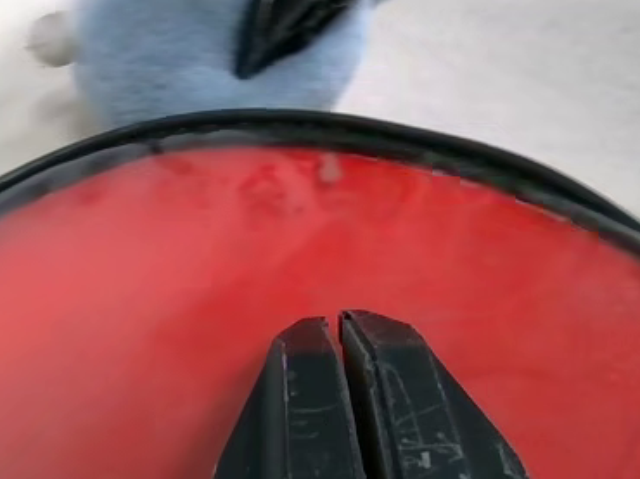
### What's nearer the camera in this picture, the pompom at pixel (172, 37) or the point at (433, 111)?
Looks like the pompom at pixel (172, 37).

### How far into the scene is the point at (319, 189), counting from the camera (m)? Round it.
I'd estimate 0.15 meters.

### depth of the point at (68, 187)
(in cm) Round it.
Roughly 14 centimeters.

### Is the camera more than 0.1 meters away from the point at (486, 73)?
yes

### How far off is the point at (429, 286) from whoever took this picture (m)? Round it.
Its depth is about 0.13 meters.

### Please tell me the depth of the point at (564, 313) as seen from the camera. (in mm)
That's 127 millimeters.

